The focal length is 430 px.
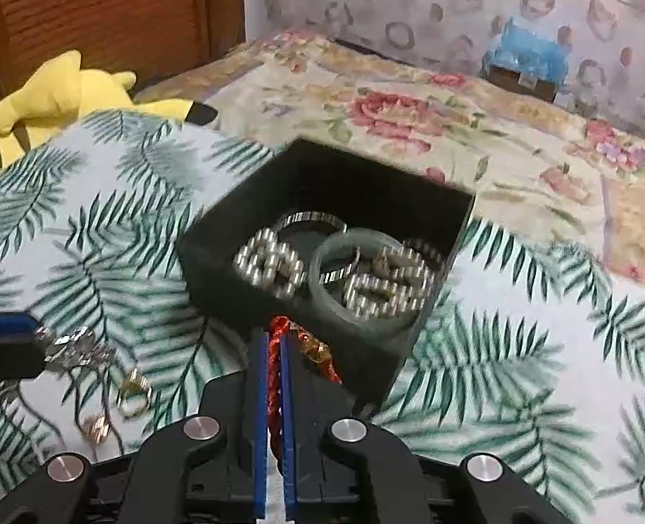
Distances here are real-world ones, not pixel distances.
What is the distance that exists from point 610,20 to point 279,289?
198.4 centimetres

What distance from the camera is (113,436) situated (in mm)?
193

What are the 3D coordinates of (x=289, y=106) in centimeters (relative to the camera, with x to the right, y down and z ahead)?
(-8.0, -40.1, 107.3)

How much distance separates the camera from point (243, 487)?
70 mm

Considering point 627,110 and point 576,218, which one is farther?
point 627,110

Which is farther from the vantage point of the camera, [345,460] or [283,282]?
[283,282]

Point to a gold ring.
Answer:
(134,390)

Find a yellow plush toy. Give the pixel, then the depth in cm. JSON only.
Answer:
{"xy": [44, 114], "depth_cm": 59.1}

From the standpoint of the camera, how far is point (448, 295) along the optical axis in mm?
273

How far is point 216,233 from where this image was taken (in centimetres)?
24.4

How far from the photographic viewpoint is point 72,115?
616 mm

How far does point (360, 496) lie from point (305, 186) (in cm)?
25.5

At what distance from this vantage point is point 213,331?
0.245m

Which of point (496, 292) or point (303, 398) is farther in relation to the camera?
point (496, 292)

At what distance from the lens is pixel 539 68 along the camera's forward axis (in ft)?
5.180

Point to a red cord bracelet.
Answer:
(274, 375)

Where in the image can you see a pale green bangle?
[317,275]

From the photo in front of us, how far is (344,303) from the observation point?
0.258m

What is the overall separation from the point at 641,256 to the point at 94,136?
0.986m

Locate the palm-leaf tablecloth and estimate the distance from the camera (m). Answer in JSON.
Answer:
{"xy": [558, 360], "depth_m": 0.237}

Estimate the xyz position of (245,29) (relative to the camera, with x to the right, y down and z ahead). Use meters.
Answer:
(-0.414, -1.322, 2.187)
